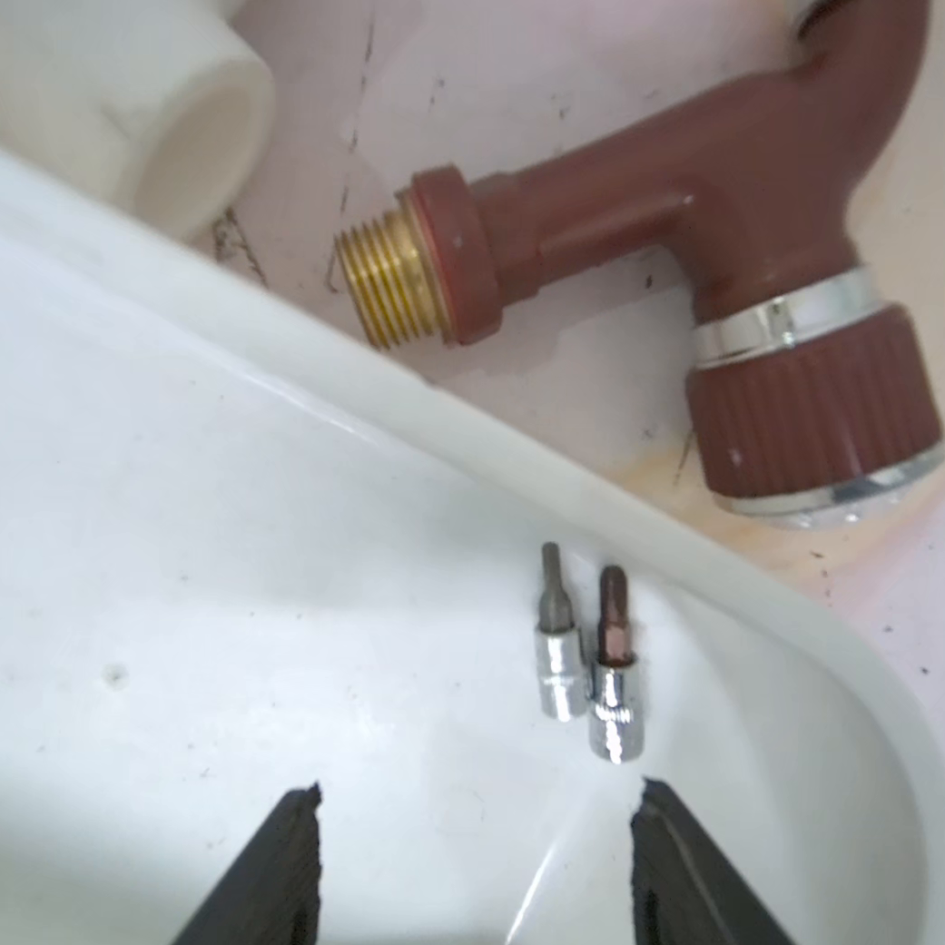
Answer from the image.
Q: By how much, and which way, is the white pipe fitting at pixel (75, 38) off to the side of the gripper?
Options: right: 49 mm | left: 49 mm
A: left: 49 mm
Q: To point the jaws dead-on at the brown tap at pixel (729, 178), how much should they move horizontally and vertically in the gripper's own frame?
Options: right: 40 mm, then up: 83 mm | right: 40 mm, then down: 83 mm | left: 40 mm, then up: 83 mm | left: 40 mm, then down: 83 mm
A: right: 40 mm, then up: 83 mm
Q: Would the hand remain short of the brown tap at pixel (729, 178) following a 24 mm forward move along its axis?
Options: No | Yes
A: Yes
Q: How much should the hand move up or down, in its own frame, to line up with the white pipe fitting at pixel (75, 38)?
Options: up: 98 mm | down: 98 mm
A: up: 98 mm
Q: How far does the arm still need to advance before the fingertips are even with the white pipe fitting at pixel (75, 38)?
Options: 6 mm | 24 mm | 12 mm | 51 mm
A: 24 mm
